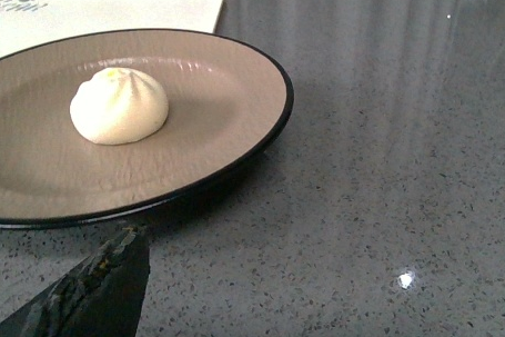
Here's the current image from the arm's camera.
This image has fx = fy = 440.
By my estimate, the plate at (x=10, y=161) is 0.25 m from the camera.
Relative to the end effector, the plate at (x=10, y=161) falls on the left.
